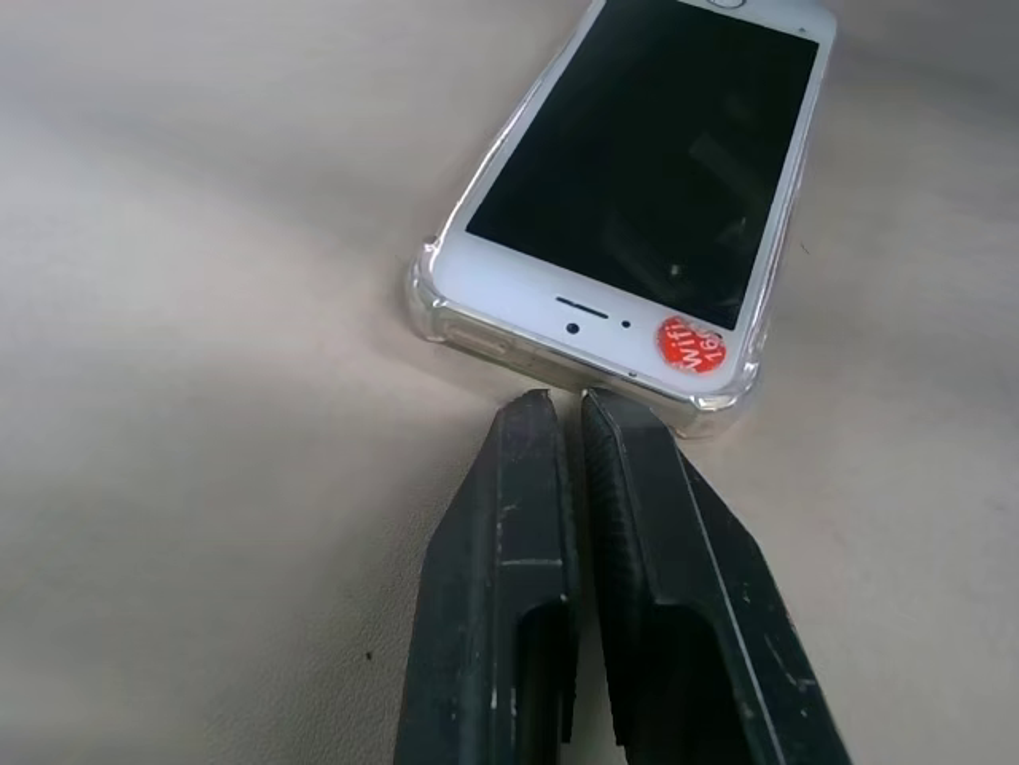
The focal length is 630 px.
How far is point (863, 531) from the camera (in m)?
0.098
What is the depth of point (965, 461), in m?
0.105
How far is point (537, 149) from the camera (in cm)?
12.1
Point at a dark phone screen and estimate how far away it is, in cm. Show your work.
Location: (655, 160)
Edges: (543, 102), (774, 187)
Apparent span = sqrt((774 - 543)**2 + (187 - 102)**2) = 246 px
Actual span ~ 4.9 cm
Distance = focal length * actual span / apparent span = 630 * 4.9 / 246 = 12.5 cm
